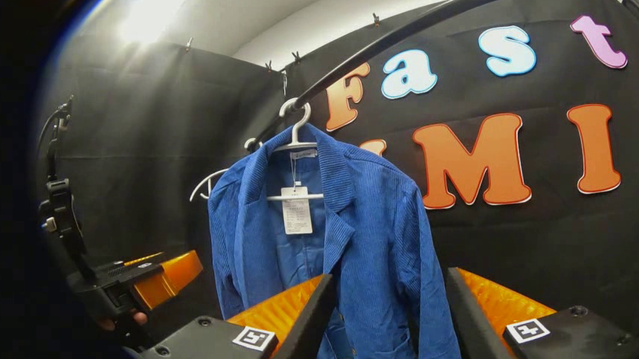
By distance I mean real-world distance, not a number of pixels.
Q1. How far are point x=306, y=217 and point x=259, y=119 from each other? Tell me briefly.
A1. About 99.2 centimetres apart.

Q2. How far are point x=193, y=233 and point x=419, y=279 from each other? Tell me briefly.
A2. About 90.6 centimetres apart.

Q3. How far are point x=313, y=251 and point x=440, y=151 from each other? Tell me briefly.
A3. About 55.6 centimetres apart.

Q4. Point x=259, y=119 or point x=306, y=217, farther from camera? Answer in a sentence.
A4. Point x=259, y=119 is further away.

